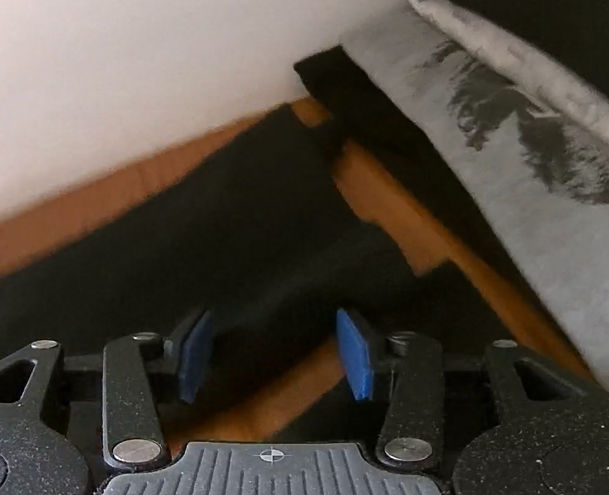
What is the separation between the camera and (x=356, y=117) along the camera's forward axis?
23.2 cm

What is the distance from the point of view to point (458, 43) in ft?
0.694

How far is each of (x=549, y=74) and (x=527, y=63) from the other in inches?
0.54

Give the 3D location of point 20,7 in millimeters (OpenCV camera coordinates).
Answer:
(-155, -129, 191)

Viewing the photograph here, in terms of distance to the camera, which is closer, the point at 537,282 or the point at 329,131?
the point at 537,282

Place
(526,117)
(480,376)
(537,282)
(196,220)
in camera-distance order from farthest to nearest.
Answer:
1. (196,220)
2. (526,117)
3. (537,282)
4. (480,376)

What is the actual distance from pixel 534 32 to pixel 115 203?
0.769 ft

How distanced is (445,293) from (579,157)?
0.075 metres

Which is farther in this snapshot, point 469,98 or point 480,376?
point 469,98

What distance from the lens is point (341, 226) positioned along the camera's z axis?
195mm

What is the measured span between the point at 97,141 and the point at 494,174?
0.229m

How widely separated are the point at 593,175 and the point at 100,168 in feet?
0.897

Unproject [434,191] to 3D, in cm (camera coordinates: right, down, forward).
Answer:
(5.5, -2.3, 18.9)

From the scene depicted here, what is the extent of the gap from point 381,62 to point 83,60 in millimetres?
169

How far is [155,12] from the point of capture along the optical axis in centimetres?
22.5

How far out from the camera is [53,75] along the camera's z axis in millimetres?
225

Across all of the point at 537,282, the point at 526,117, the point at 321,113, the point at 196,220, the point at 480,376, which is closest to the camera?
the point at 480,376

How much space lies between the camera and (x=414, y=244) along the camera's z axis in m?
0.182

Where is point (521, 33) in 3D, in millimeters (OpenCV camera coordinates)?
(98, -91, 171)

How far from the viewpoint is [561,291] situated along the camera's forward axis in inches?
5.26

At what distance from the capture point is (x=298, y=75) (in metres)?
0.284

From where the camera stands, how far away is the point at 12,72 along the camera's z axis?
212 millimetres
